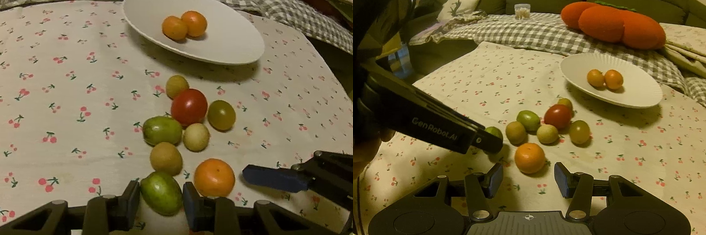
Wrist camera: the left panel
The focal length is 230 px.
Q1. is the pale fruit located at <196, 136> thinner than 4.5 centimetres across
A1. yes

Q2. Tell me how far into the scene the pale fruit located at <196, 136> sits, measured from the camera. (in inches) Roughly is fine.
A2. ~8 inches

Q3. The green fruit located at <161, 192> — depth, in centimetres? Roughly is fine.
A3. ~16 centimetres

